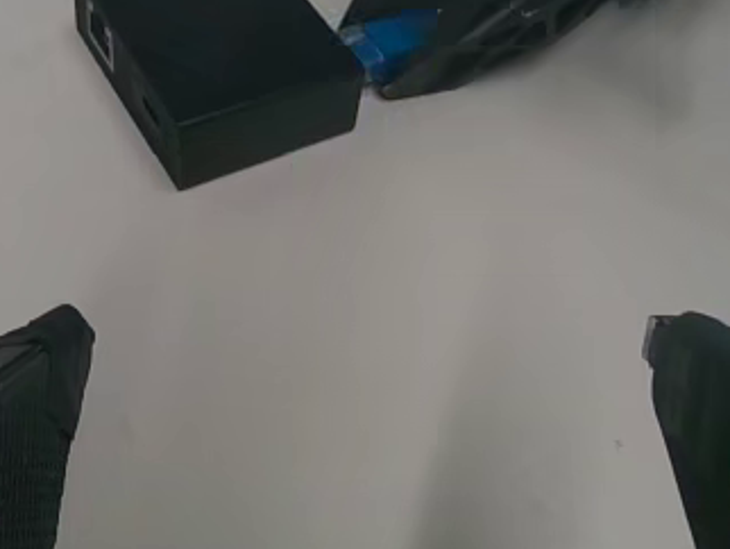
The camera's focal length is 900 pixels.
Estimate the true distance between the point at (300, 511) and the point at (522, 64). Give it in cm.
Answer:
roughly 12.4 cm
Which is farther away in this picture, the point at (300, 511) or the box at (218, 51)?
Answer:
the box at (218, 51)
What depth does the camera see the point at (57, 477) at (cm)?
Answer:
roughly 9.1 cm
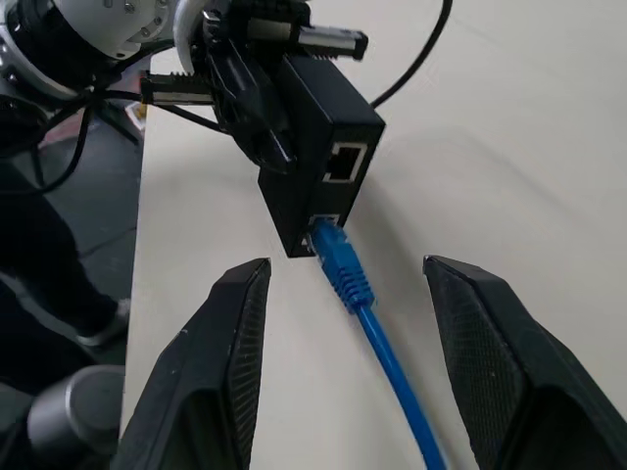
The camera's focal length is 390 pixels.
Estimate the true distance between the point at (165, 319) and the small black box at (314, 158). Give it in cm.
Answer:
roughly 17.0 cm
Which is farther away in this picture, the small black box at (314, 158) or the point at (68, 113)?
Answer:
the point at (68, 113)
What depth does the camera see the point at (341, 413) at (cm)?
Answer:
roughly 17.6 cm
